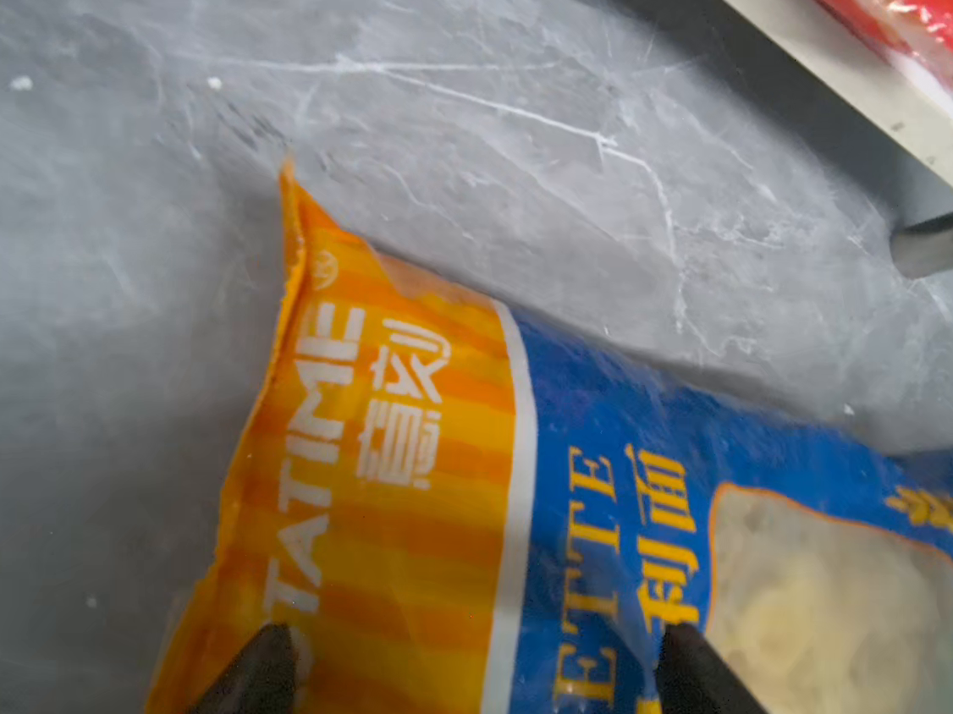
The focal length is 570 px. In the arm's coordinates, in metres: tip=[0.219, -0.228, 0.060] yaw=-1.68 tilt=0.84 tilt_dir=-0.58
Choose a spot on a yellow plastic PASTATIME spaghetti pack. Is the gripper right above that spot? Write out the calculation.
Yellow plastic PASTATIME spaghetti pack: pixel (496, 502)
Spot straight below the gripper: (477, 661)
Gap right in the image ≈ 0.004 m
Gap up in the image ≈ 0.024 m
Image right, in the arm's axes = (cos(yaw), sin(yaw)) = (cos(-1.68), sin(-1.68)) = (-0.109, -0.994)
Image up, in the arm's axes = (-sin(yaw), cos(yaw)) = (0.994, -0.109)
Move = gap right * image right + gap up * image up = 0.004 * (-0.109, -0.994) + 0.024 * (0.994, -0.109) = (0.023, -0.007) m
New position = tip + move = (0.219, -0.228) + (0.023, -0.007) = (0.242, -0.235) m
Distance to move = sqrt(0.023^2 + (-0.007)^2) = 0.024 m
Lined up (within 0.02 m)? 0.024 >= 0.02, so no
